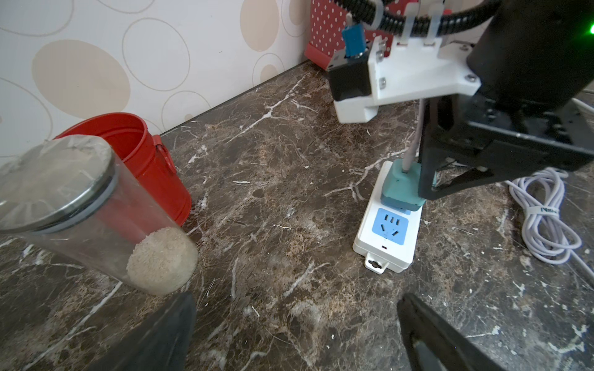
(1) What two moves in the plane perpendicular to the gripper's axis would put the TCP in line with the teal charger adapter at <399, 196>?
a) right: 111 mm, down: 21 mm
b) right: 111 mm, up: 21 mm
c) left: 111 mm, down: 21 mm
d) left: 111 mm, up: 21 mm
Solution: a)
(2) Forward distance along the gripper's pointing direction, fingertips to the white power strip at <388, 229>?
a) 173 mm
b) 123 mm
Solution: b)
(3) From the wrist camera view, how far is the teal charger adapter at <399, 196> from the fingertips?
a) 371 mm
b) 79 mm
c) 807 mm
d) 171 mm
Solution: d)
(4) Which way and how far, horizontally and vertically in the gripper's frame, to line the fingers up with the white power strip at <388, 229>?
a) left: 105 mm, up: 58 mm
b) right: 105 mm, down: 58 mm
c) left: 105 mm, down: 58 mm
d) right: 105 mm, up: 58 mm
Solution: b)
